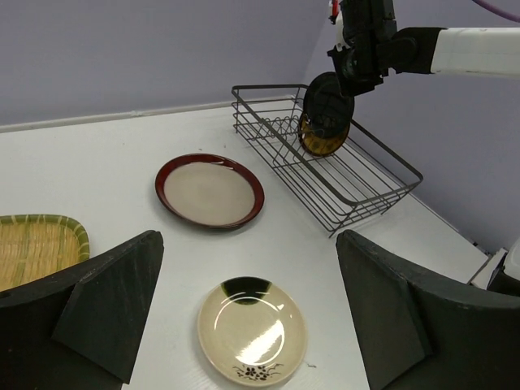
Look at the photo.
1. Should the dish rack located at (349, 186) go left or right if it is to be horizontally centred in this photo?
left
2. Is the red-rimmed plate located at (208, 190) more than 330 mm in width? Return a boolean.
false
3. As the camera sees it, how much left or right, up or down, and forward or back does the dish rack located at (349, 186) need to travel to get to the red-rimmed plate located at (208, 190)? [mm] Use signs: + is right and down and forward.
-311, 14, -150
